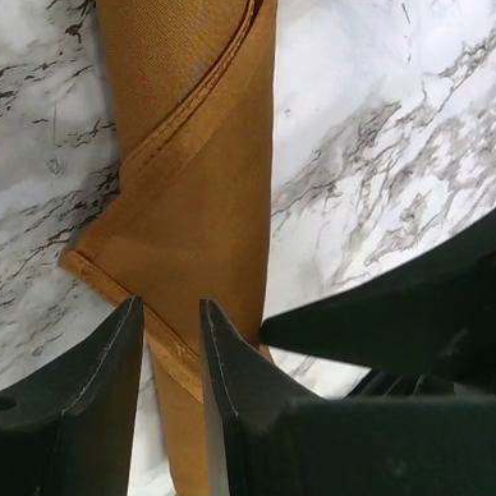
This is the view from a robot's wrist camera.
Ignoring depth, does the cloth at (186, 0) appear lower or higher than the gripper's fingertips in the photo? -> higher
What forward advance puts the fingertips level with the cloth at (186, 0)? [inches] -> roughly 2.3 in
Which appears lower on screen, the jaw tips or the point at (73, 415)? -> the point at (73, 415)
